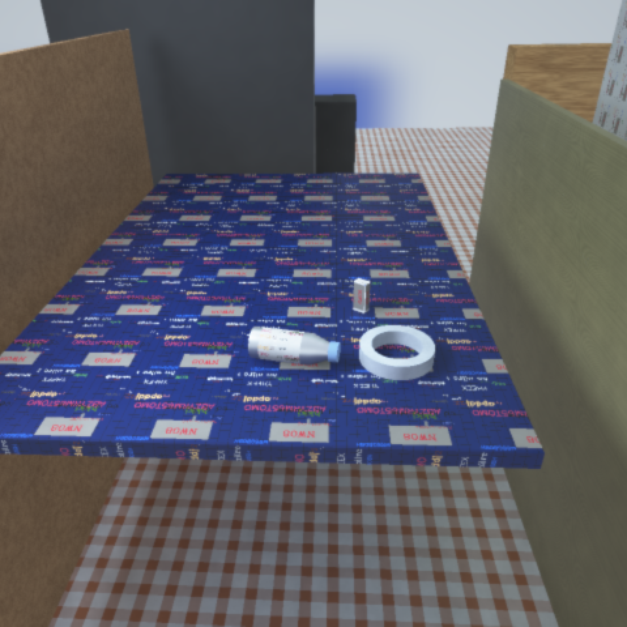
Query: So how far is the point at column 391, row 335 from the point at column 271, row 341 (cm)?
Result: 19
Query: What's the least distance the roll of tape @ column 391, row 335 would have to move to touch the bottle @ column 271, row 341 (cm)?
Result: 3
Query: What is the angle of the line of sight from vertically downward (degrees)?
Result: 59
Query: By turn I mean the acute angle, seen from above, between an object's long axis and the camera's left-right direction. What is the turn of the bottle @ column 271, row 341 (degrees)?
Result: 13
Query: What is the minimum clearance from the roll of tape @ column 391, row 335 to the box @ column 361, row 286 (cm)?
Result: 8
